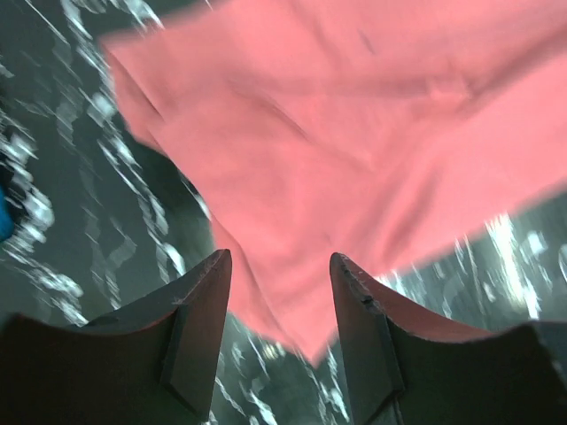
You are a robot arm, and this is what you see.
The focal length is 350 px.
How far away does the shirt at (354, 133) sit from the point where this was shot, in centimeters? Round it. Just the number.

27

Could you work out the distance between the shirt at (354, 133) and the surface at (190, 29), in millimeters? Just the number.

150

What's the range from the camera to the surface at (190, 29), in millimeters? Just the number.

264

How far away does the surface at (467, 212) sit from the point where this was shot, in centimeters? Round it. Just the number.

28

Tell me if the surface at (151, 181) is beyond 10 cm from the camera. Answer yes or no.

Yes

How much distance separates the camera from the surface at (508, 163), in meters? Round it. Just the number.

0.28

